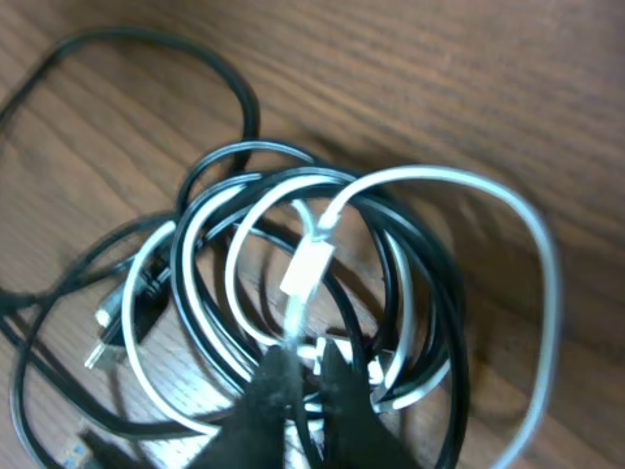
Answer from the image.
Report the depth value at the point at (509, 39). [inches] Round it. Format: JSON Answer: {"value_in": 6}
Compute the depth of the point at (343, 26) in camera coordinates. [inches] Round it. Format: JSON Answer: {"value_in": 6}
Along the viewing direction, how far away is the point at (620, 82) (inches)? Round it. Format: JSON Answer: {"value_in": 5}
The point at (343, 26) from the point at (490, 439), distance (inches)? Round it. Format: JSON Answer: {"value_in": 6}
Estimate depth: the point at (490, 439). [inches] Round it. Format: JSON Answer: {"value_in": 5}
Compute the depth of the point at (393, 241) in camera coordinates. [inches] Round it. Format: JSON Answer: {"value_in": 5}
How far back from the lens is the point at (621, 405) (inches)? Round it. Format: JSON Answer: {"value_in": 5}
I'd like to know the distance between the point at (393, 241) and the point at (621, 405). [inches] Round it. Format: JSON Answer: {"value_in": 3}
